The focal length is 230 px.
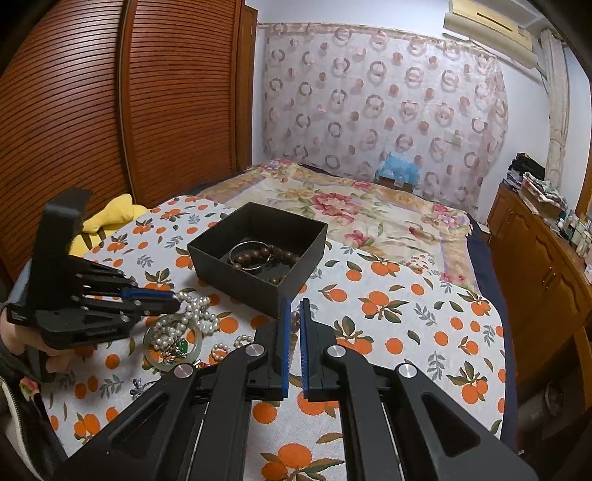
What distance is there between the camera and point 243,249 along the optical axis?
0.331 meters

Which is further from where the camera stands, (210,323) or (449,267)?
(449,267)

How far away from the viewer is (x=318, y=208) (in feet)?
3.515

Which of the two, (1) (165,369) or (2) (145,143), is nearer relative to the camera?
(1) (165,369)

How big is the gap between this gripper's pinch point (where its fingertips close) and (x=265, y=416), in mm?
116

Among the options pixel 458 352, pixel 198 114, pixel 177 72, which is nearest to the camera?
pixel 458 352

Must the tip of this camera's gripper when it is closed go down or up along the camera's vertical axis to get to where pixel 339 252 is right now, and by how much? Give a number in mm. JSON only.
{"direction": "up", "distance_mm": 32}

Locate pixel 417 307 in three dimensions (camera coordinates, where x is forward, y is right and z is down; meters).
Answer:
(0.258, 0.159, 0.075)

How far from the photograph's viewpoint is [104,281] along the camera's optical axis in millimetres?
164

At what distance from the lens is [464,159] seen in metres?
1.440

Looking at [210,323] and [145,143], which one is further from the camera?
[145,143]

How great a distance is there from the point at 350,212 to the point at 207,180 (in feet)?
2.696

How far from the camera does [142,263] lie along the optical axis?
30.1cm

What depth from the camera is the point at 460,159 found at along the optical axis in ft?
4.811

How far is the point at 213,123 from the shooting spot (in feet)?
3.547

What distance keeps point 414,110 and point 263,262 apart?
198.1 cm

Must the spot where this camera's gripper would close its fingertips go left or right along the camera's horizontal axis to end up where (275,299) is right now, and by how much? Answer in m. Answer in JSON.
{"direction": "left", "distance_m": 0.020}

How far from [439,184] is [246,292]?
81.13 inches

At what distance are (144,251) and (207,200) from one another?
18.3 cm

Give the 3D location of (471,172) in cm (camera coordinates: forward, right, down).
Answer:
(145.5, 152.5, -66.4)

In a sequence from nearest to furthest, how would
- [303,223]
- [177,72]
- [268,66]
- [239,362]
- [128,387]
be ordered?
[239,362] < [128,387] < [303,223] < [177,72] < [268,66]

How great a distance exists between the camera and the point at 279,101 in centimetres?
191.2

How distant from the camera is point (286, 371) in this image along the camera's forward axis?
0.245 feet

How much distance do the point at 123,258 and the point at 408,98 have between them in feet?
6.974

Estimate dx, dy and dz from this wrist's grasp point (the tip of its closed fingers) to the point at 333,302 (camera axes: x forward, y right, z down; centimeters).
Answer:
(13.8, 4.5, 2.7)

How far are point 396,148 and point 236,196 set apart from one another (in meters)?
1.518

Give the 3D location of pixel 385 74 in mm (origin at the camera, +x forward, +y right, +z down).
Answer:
(1394, 768, -1485)
